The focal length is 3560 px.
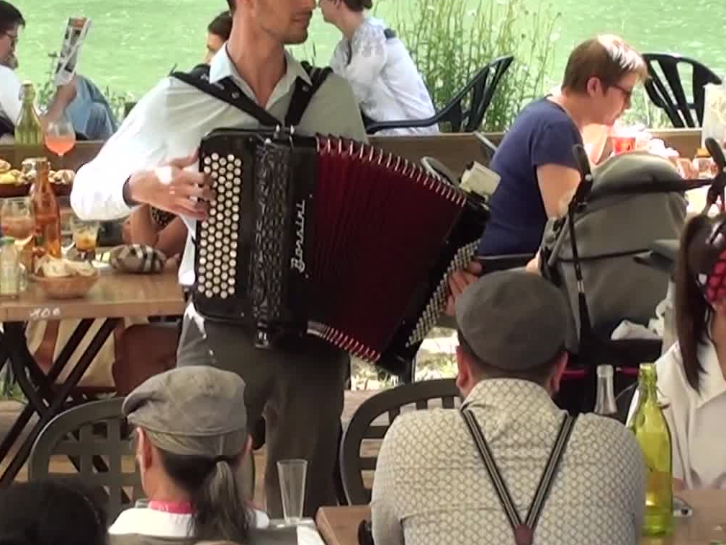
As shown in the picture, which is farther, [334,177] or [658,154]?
[658,154]

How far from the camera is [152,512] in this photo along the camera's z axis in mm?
5996

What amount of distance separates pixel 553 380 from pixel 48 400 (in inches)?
211

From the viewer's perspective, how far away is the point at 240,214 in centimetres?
793

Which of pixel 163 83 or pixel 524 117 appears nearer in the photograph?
pixel 163 83

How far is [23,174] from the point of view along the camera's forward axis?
13601 millimetres

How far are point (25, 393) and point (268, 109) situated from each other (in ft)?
10.8

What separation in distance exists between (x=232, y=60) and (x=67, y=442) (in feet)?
3.75

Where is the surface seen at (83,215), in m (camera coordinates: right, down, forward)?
(-0.67, -0.14, 8.53)

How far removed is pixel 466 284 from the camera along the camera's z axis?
8175mm

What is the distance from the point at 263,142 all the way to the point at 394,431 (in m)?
1.84

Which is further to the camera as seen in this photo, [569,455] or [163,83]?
[163,83]

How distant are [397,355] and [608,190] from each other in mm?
2749

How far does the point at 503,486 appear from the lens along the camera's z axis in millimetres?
5955

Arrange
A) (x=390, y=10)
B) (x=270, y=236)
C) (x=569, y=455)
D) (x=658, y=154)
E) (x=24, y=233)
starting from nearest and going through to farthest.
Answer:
1. (x=569, y=455)
2. (x=270, y=236)
3. (x=24, y=233)
4. (x=658, y=154)
5. (x=390, y=10)

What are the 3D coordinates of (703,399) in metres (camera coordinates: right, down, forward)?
(0.73, 0.27, 7.67)

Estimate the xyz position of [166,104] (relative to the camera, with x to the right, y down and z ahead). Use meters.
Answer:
(-0.47, -0.40, 8.43)

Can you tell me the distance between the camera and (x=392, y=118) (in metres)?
18.4

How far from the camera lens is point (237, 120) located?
8.35 metres

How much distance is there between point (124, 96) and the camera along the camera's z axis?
2176 cm

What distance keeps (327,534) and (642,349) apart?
3.89 meters

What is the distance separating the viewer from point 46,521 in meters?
4.91

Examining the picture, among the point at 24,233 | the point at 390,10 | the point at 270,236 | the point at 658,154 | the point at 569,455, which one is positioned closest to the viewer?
the point at 569,455
